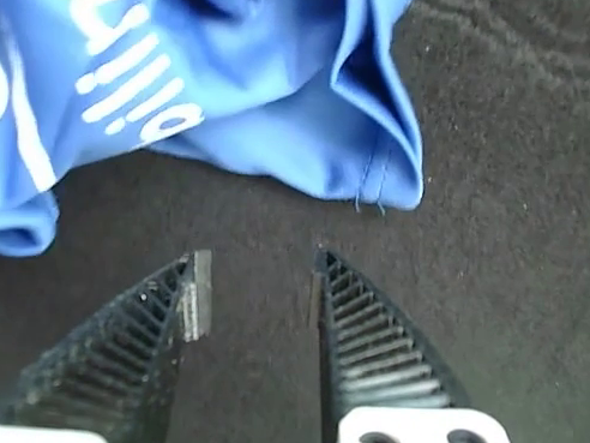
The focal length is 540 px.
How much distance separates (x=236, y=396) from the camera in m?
0.220

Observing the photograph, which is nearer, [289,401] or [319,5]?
[319,5]

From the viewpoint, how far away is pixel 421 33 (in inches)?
6.40

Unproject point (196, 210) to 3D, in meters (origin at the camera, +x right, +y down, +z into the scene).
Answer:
(-0.034, -0.004, 0.185)

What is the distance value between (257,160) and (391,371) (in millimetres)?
91

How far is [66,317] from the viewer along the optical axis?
200 mm

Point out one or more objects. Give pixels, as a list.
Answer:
- blue shirt (122, 66)

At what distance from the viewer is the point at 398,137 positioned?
0.498 feet

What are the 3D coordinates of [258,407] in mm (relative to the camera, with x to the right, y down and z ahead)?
(-15, 74, 222)

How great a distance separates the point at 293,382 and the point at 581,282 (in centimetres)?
11.1

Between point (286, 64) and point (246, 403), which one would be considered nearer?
point (286, 64)

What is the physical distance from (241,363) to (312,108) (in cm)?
10.6

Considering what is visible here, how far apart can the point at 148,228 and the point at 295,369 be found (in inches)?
3.13

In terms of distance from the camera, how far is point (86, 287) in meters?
0.195

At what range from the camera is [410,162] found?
0.162 meters

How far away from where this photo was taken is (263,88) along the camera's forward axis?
0.140 meters

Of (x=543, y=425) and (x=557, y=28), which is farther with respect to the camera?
(x=543, y=425)

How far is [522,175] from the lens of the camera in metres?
0.185
